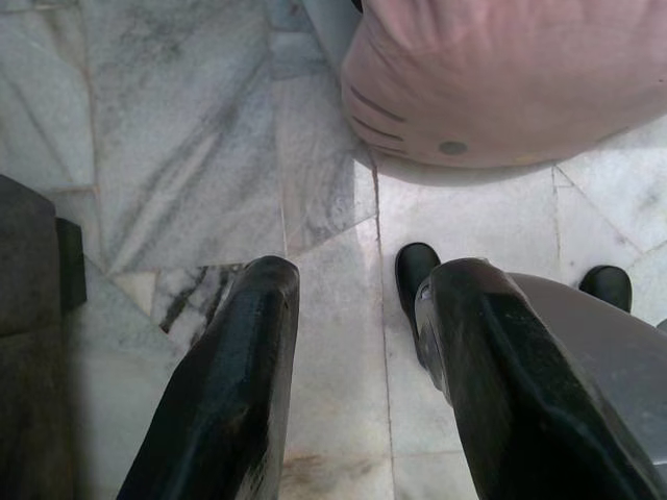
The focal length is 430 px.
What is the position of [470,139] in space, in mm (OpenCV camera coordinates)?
(149, -123, 467)

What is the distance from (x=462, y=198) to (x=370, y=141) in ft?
0.55

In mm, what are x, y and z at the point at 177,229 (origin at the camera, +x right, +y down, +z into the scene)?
(-246, -30, 648)

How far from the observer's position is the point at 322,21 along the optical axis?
64.1cm

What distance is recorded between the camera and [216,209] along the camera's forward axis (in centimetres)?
64.5

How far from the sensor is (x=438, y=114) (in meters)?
0.43

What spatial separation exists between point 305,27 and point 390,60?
0.32 meters

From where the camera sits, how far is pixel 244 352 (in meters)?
0.06

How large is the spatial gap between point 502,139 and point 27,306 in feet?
1.95

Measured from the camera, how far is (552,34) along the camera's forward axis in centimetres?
34.4

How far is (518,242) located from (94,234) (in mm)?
650

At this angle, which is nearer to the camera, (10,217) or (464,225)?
(10,217)

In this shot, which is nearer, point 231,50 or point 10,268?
point 10,268

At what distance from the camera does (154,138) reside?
0.65 meters

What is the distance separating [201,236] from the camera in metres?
0.65

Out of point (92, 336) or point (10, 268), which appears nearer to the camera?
point (10, 268)

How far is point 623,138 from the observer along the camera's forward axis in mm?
617

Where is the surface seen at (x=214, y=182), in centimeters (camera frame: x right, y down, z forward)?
(-18.8, -10.2, 64.5)

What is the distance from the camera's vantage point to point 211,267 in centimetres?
64.6

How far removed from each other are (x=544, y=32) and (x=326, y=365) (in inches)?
19.51

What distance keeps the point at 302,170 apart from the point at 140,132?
10.32 inches
